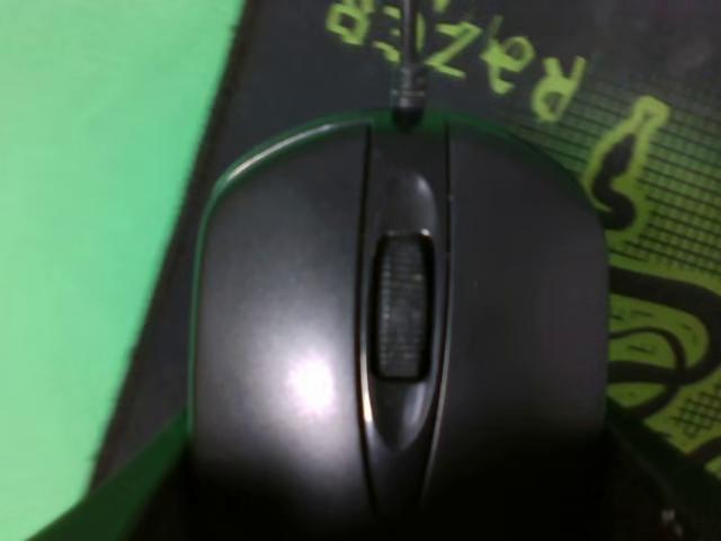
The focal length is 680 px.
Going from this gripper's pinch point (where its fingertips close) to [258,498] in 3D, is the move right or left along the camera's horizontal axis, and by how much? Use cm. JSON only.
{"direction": "left", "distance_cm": 1.7}

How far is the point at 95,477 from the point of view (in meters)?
0.217

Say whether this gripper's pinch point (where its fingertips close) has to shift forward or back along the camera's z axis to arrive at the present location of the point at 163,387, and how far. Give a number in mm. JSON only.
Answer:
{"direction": "forward", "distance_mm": 86}

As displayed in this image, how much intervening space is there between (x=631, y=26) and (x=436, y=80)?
5.5 cm

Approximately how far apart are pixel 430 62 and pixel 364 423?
0.132 meters

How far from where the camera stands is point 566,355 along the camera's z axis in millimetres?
90

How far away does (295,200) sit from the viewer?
89 mm

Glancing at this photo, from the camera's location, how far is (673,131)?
7.69 inches

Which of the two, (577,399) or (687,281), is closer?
(577,399)

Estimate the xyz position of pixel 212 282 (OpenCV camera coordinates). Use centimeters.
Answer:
(-2.0, 0.1, 9.0)

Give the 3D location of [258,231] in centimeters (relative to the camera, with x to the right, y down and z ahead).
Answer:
(-1.4, -0.6, 8.9)

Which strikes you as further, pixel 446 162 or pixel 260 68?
pixel 260 68

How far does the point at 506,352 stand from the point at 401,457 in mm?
19

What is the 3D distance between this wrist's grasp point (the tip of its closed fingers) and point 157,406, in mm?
111

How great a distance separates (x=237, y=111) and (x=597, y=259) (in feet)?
0.419

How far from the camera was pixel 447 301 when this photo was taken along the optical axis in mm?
85

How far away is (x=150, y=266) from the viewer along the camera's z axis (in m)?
0.203

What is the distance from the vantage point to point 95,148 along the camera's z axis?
19.6cm

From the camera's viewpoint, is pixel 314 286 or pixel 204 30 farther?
pixel 204 30

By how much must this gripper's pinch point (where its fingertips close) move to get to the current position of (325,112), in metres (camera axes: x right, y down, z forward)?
(-0.015, -0.076, 0.070)

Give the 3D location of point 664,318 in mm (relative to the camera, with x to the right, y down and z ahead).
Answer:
(88, 13, 205)

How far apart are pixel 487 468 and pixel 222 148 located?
0.443ft

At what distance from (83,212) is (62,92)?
1.32 inches

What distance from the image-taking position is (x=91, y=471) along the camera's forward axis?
0.712ft

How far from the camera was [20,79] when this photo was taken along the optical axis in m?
0.192
